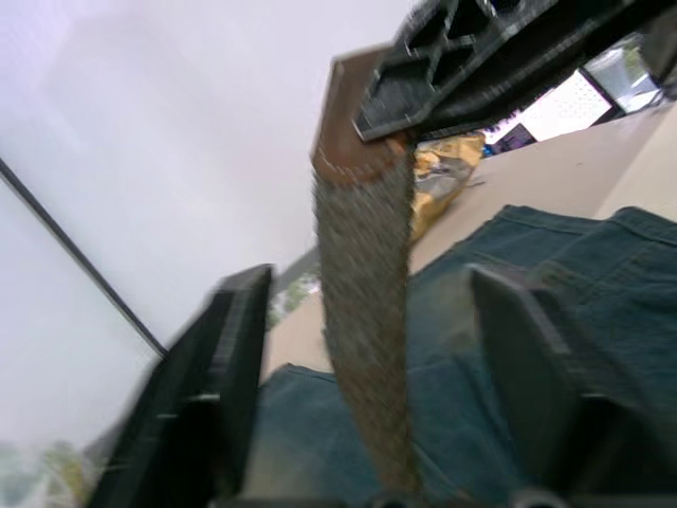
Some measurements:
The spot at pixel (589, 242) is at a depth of 33.8 centimeters.
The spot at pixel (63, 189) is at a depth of 62.2 centimeters.
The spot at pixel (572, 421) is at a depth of 6.1 centimeters.
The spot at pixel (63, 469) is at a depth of 32.4 centimeters.
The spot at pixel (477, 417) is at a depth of 25.6 centimeters.
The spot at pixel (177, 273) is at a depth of 67.4 centimeters.
